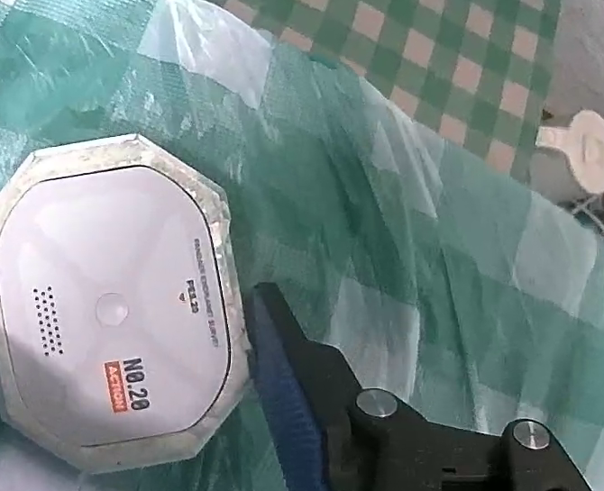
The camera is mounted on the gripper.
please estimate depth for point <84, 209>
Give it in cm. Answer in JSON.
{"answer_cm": 10.0}

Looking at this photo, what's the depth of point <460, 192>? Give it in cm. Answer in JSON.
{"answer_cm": 15.0}

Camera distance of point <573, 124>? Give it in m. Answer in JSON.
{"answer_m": 0.752}

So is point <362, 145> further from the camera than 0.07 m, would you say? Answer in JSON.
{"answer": true}

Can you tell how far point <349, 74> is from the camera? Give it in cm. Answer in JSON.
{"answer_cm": 14.2}

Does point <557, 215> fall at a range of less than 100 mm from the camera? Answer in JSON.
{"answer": false}

